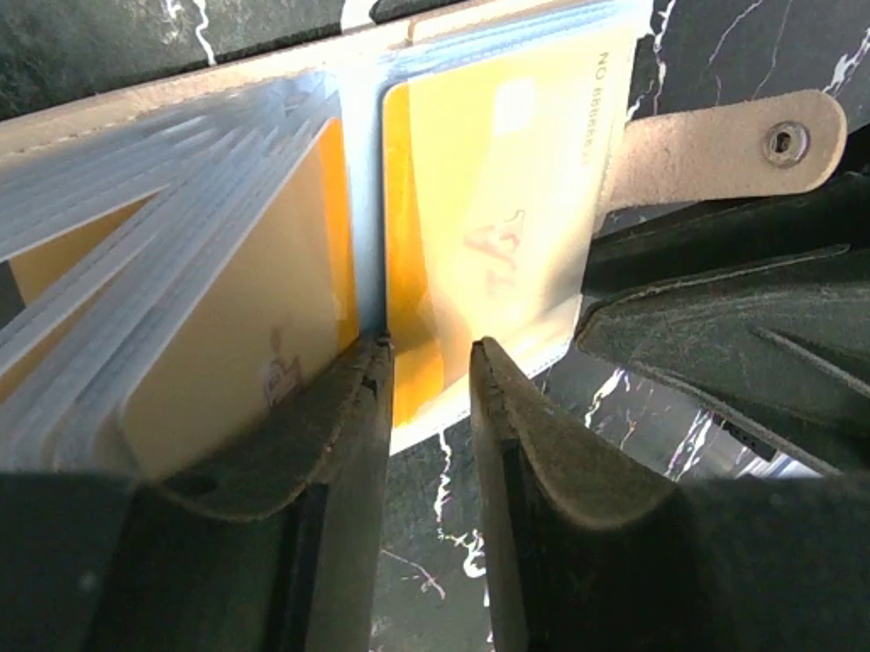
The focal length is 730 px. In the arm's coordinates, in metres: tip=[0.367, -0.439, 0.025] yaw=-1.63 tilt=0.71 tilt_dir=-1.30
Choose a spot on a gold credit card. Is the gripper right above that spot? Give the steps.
Gold credit card: pixel (498, 126)
Going straight down, the gripper lands at: (417, 338)
Offset right in the image ≈ 0.019 m
Offset up in the image ≈ 0.042 m
Image right, in the arm's axes = (cos(yaw), sin(yaw)) = (cos(-1.63), sin(-1.63)) = (-0.059, -0.998)
Image up, in the arm's axes = (-sin(yaw), cos(yaw)) = (0.998, -0.059)
Move = offset right * image right + offset up * image up = 0.019 * (-0.059, -0.998) + 0.042 * (0.998, -0.059) = (0.041, -0.021) m
Target = tip + move = (0.367, -0.439) + (0.041, -0.021) = (0.408, -0.460) m
Length of the move = sqrt(0.041^2 + (-0.021)^2) = 0.046 m
Lined up (within 0.02 m)? 0.046 >= 0.02, so no
